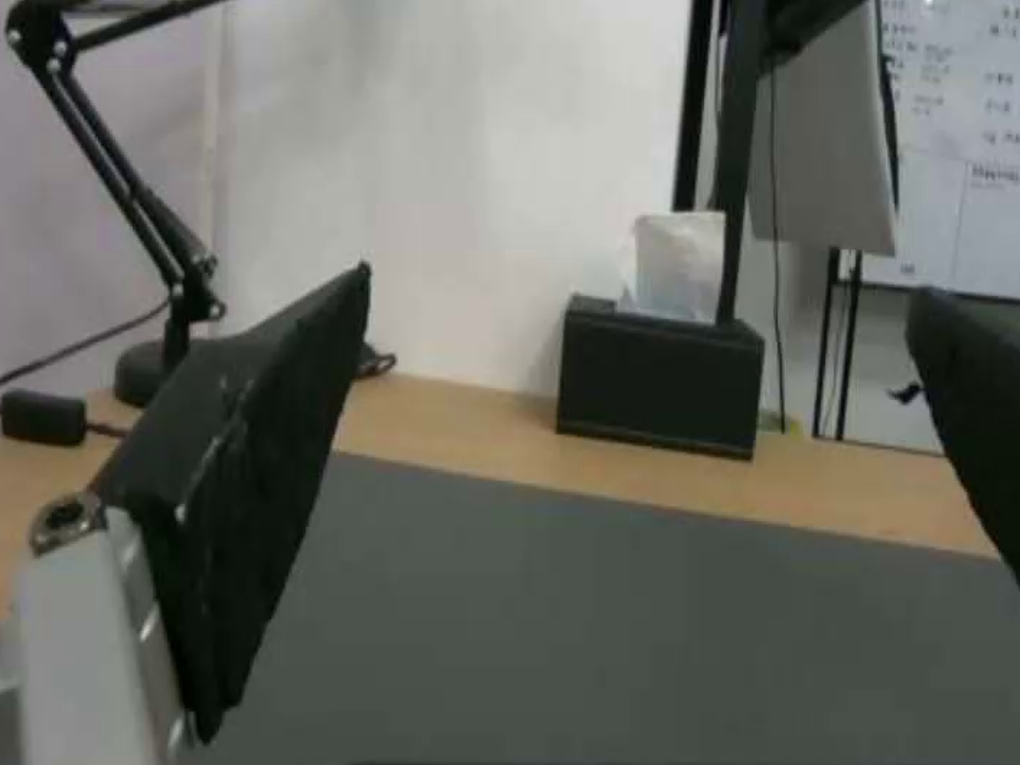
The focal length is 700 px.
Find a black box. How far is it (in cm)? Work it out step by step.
Pixel: (642, 381)
Edge pixels: (561, 362), (758, 391)
Size in the image = √((758 - 561)² + (391 - 362)²) = 199 px
Actual size ≈ 19.7 cm
Distance = focal length × actual size / size in the image = 700 × 19.7 / 199 = 69.3 cm
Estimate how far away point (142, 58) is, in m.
0.773
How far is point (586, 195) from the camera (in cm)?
81.1
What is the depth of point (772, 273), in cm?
296.9
